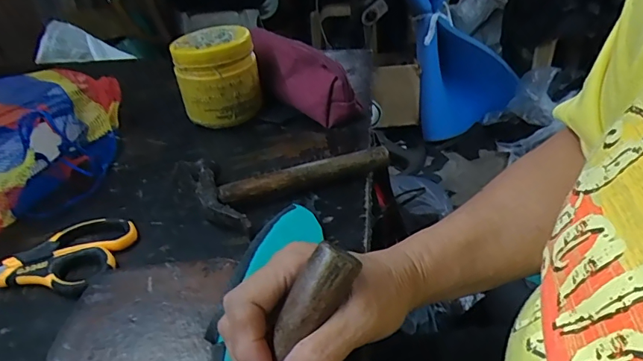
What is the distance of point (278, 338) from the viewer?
23.1cm

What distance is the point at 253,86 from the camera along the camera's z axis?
1.779ft

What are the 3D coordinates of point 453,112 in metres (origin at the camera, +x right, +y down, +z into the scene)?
(0.503, -0.259, 1.729)

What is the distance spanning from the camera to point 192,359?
0.942 ft

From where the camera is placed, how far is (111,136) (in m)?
0.56

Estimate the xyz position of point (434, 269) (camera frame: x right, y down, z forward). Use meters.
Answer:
(0.071, 0.056, 0.287)

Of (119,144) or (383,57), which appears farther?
(383,57)

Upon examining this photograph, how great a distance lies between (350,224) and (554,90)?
1457 mm

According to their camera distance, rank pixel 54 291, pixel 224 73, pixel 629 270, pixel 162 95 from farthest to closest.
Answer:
1. pixel 162 95
2. pixel 224 73
3. pixel 54 291
4. pixel 629 270

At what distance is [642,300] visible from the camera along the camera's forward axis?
15.7cm

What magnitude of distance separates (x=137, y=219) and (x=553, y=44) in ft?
5.06

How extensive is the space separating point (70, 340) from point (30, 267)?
0.11 m

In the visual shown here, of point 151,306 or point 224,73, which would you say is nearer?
point 151,306

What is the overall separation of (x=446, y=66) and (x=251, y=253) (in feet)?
4.89

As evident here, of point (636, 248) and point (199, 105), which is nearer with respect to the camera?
point (636, 248)

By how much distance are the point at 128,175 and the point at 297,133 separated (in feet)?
0.63

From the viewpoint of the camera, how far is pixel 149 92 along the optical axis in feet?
2.21

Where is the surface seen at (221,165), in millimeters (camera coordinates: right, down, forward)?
(-107, -17, 491)

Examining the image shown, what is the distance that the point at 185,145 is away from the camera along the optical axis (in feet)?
1.77

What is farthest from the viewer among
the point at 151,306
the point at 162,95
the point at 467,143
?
the point at 467,143

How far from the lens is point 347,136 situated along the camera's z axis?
20.21 inches

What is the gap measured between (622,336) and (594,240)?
4.3 centimetres

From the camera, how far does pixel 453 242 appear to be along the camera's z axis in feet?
0.98
